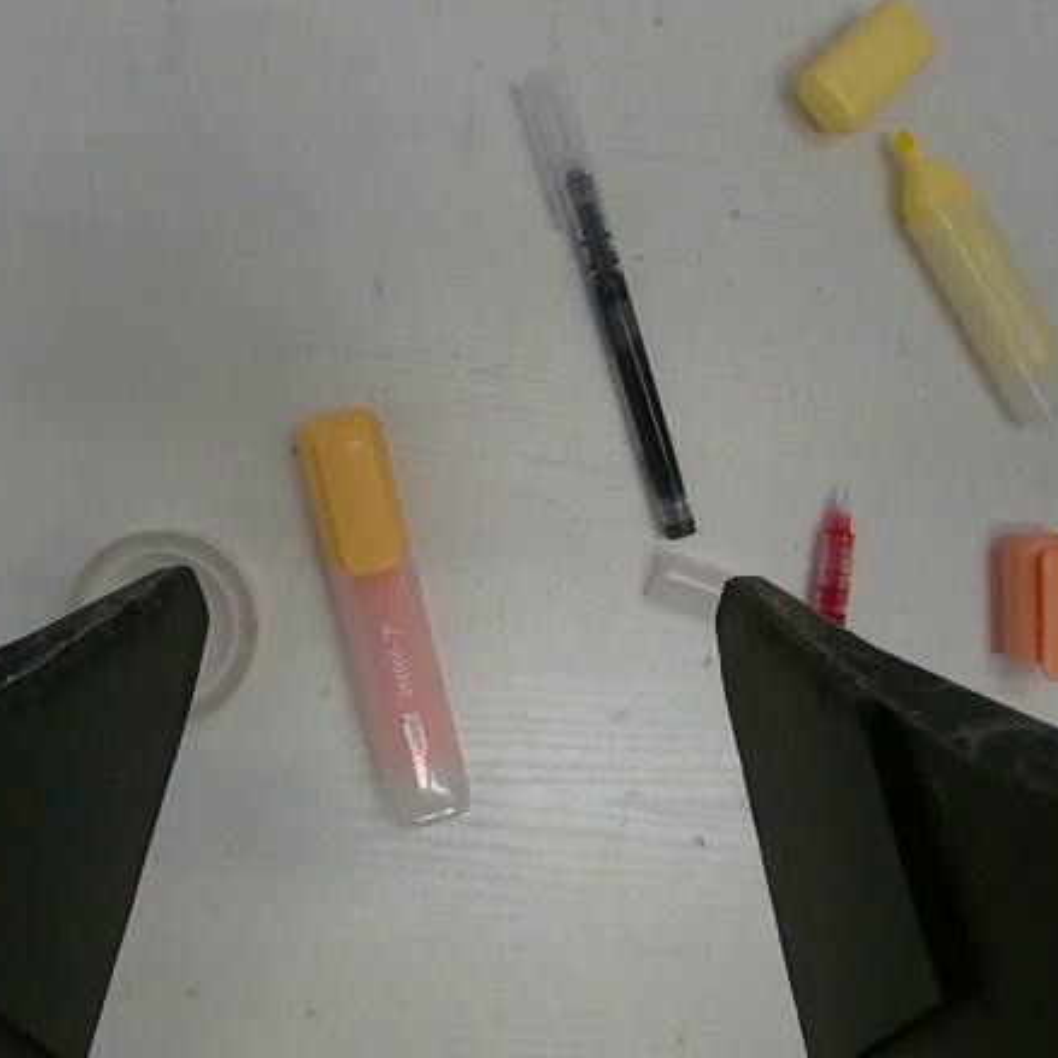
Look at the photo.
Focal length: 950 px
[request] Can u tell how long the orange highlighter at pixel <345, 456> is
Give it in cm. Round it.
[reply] It comes to about 12 centimeters.
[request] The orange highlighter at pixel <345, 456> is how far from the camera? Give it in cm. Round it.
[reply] 26 centimeters, roughly.
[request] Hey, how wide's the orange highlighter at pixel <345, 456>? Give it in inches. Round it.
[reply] 1 inch or so.
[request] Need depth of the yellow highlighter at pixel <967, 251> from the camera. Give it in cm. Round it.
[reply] Around 29 centimeters.
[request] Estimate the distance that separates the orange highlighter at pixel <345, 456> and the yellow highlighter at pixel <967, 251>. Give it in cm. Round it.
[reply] I'd say 20 centimeters.
